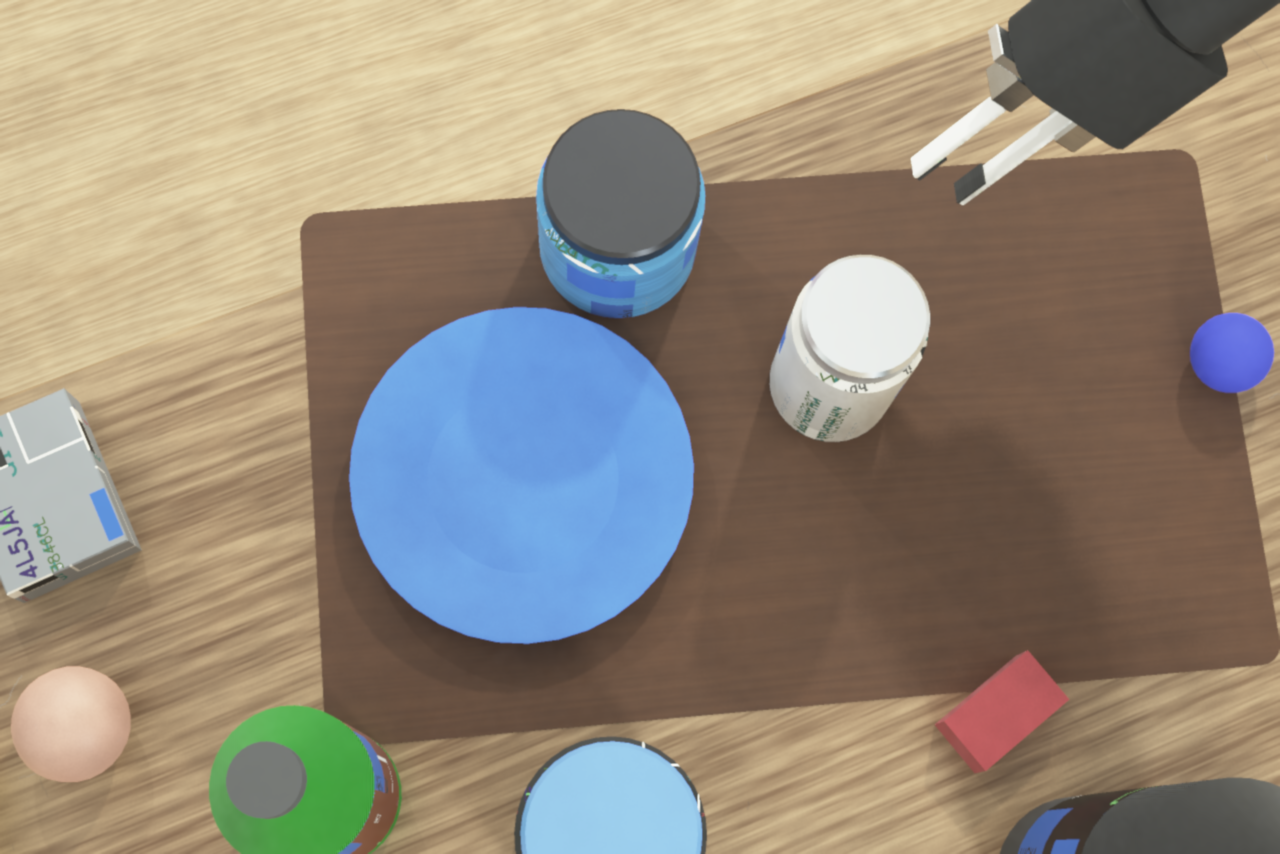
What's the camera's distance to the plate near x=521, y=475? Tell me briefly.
It's about 0.951 m away.

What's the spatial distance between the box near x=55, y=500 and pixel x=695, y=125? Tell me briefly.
I get 1.107 m.

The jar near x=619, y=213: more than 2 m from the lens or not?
No.

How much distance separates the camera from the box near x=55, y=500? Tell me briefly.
About 0.914 m from the camera.

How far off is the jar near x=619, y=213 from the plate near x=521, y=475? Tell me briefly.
Around 0.155 m.

